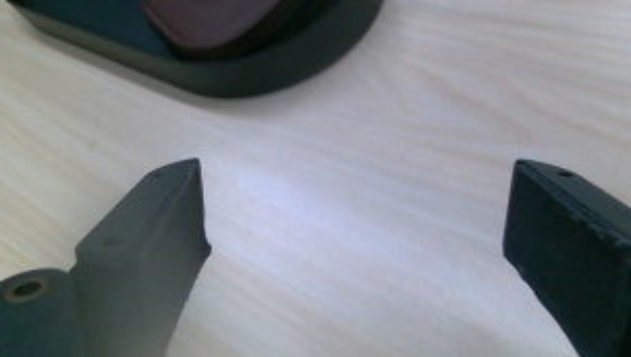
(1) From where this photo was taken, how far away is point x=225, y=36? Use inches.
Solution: Approximately 8.7 in.
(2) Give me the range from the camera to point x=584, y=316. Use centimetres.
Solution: Close to 7.6 cm.
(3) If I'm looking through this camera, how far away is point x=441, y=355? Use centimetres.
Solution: The depth is 16.1 cm.
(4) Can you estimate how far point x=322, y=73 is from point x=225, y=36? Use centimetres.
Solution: About 5.2 cm, straight-line.
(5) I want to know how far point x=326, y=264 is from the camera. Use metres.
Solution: Close to 0.185 m.
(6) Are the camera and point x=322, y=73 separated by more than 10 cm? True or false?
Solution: True.
